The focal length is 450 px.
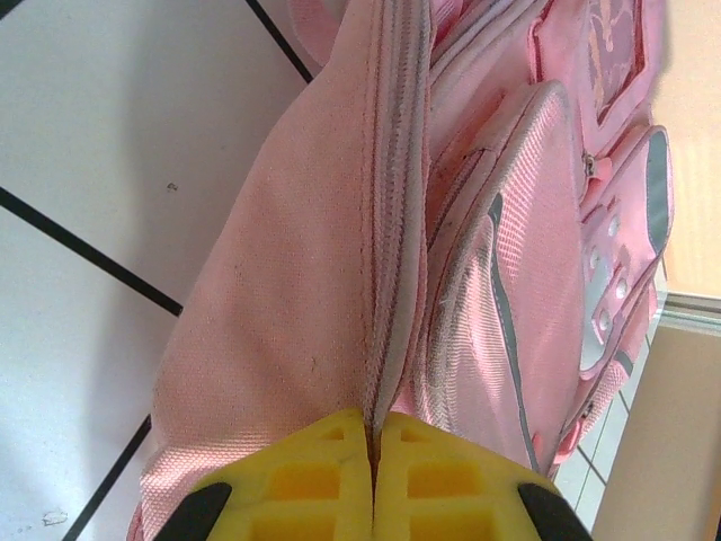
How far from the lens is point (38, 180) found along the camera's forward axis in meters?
0.119

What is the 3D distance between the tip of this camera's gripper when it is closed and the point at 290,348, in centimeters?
2.8

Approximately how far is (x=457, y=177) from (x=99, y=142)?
0.109 m

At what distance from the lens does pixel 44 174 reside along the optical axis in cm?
12.0

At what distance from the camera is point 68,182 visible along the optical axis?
12.4cm

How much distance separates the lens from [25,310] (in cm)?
12.1

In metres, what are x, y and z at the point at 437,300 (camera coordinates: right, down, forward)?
(0.023, 0.008, 0.127)

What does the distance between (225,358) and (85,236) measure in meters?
0.056

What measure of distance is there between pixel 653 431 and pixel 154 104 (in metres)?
0.732

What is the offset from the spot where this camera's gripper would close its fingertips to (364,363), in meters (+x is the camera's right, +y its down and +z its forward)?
(0.000, -0.015, -0.001)

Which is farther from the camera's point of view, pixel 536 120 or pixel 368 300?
pixel 536 120

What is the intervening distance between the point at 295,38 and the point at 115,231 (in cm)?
9.7

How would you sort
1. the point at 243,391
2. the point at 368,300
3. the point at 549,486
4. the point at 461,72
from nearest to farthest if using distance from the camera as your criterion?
the point at 549,486, the point at 368,300, the point at 243,391, the point at 461,72

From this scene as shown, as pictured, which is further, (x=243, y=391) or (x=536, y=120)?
(x=536, y=120)

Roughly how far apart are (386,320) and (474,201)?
65 mm

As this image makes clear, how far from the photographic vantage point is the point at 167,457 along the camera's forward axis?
0.121 m

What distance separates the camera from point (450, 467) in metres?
0.071

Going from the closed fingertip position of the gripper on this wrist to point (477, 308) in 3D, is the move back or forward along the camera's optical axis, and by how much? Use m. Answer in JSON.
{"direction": "forward", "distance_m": 0.046}

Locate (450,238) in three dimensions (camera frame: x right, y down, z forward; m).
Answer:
(0.028, -0.010, 0.135)

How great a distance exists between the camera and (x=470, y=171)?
0.475 ft

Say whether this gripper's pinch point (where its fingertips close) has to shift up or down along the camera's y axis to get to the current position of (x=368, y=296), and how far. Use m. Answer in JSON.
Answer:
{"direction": "up", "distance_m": 0.029}

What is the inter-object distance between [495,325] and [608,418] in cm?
48.3

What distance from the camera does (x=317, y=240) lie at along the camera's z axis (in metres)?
0.107

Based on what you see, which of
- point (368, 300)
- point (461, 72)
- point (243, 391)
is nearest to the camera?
point (368, 300)

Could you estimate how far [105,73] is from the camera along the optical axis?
12.6cm

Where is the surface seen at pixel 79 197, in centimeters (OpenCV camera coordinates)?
(-8.0, -2.1, 12.6)

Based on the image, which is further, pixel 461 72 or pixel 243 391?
pixel 461 72
